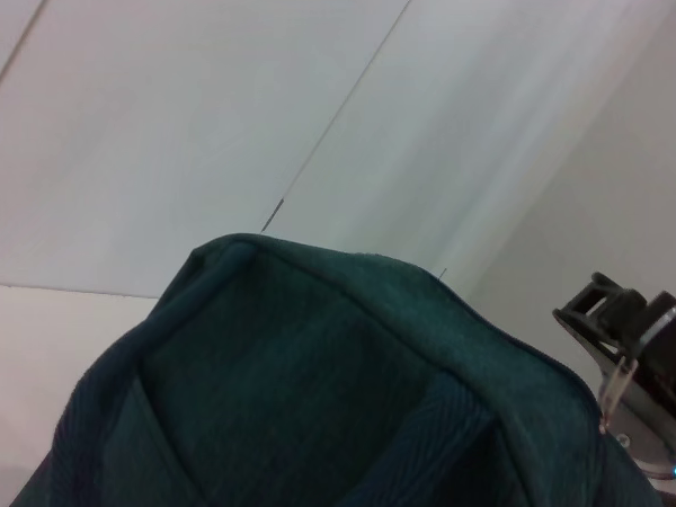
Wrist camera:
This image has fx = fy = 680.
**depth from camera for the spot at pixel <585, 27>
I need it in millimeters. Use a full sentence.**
The spot at pixel <585, 27> is at a depth of 1215 mm.

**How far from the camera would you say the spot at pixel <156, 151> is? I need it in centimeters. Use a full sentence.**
The camera sees the spot at pixel <156, 151> at a depth of 56.7 cm.

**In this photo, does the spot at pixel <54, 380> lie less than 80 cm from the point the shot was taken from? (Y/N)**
Y

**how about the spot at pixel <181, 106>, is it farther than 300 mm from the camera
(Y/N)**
Y

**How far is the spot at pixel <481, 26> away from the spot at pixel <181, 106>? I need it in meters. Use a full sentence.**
As the crow flies, the spot at pixel <481, 26> to the spot at pixel <181, 106> is 0.492 m.

